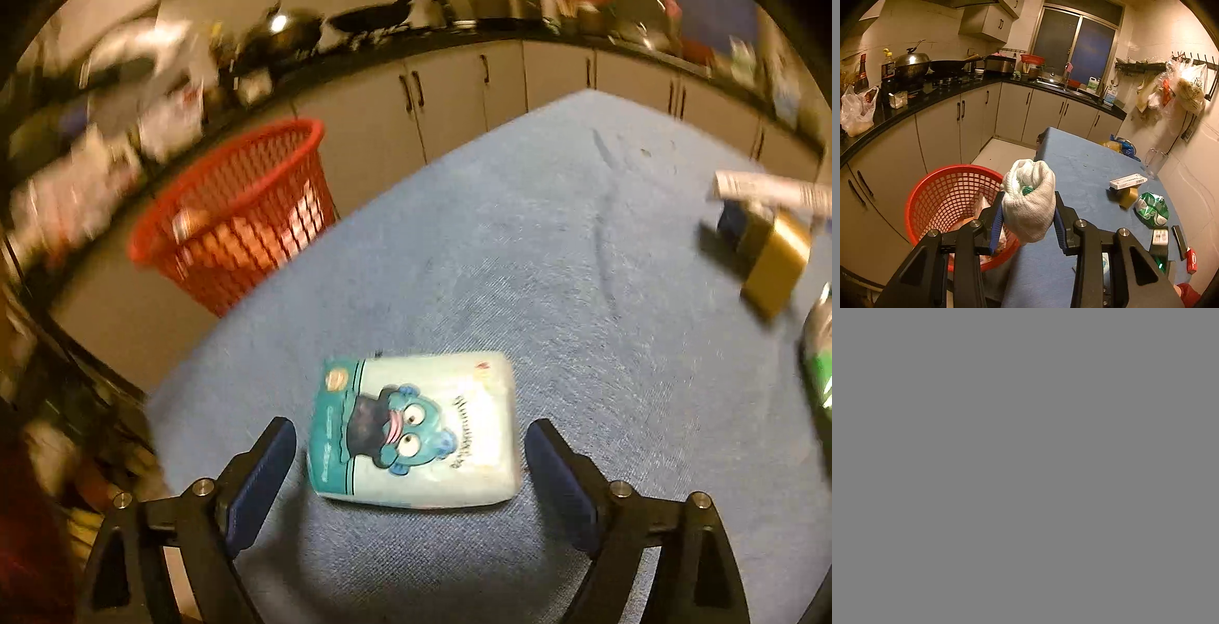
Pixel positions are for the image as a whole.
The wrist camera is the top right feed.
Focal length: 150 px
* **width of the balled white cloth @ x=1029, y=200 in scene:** 0.040 m
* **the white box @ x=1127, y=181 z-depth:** 0.349 m
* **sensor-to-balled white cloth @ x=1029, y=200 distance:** 0.093 m
